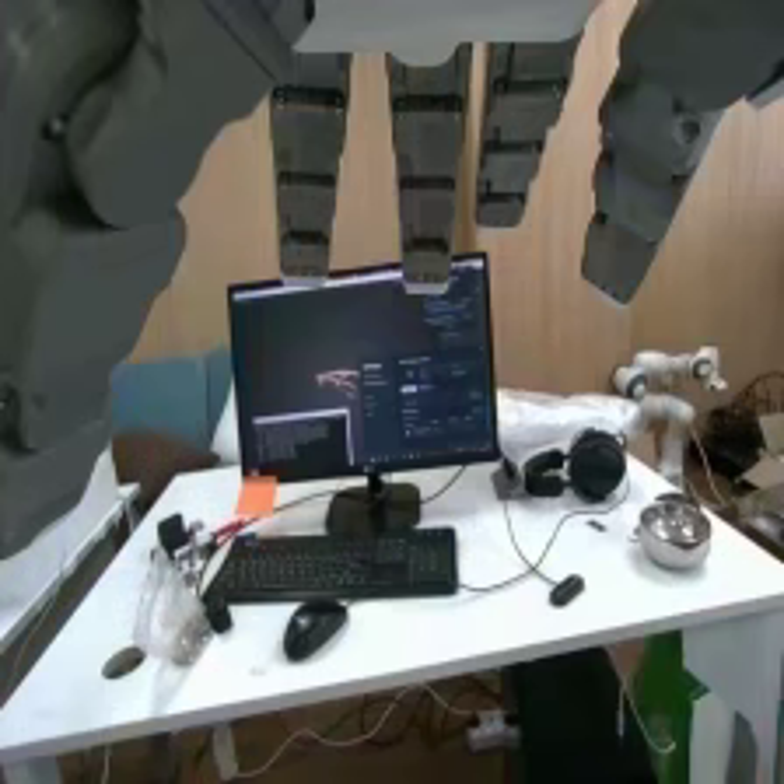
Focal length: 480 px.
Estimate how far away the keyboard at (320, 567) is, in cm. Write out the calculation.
Physical span ≈ 44.3 cm
Opposite edges: (213, 575), (458, 558)
Apparent span = sqrt((458 - 213)^2 + (575 - 558)^2) = 246 px
Depth = focal length * physical span / apparent span = 480 * 44.3 / 246 = 86.4 cm
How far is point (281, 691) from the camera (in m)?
0.65
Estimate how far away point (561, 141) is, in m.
2.57
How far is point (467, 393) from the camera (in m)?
0.99
